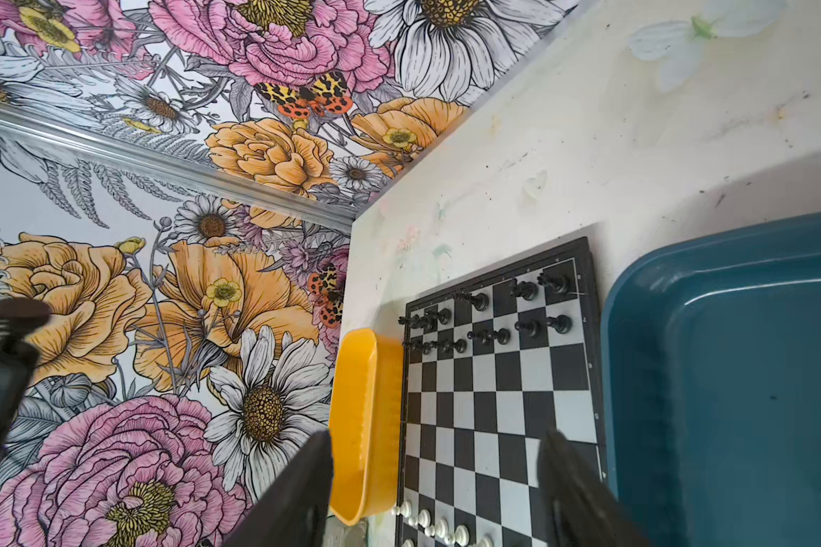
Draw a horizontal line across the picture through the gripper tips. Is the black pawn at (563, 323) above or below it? above
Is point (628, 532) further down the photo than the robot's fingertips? yes
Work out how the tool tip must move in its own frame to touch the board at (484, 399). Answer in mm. right: 58 millimetres / down: 222 millimetres / forward: 212 millimetres
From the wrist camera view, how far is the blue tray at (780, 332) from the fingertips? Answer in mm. approximately 244 millimetres
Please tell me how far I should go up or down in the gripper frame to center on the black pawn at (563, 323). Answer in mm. down: 111 millimetres
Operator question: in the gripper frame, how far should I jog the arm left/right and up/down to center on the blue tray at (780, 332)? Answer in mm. right: 212 millimetres / down: 53 millimetres
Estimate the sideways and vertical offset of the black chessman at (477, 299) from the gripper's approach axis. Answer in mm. right: 54 millimetres / down: 147 millimetres
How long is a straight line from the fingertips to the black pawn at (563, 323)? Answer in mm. approximately 249 millimetres
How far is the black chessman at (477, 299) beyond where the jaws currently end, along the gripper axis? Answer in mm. approximately 277 millimetres
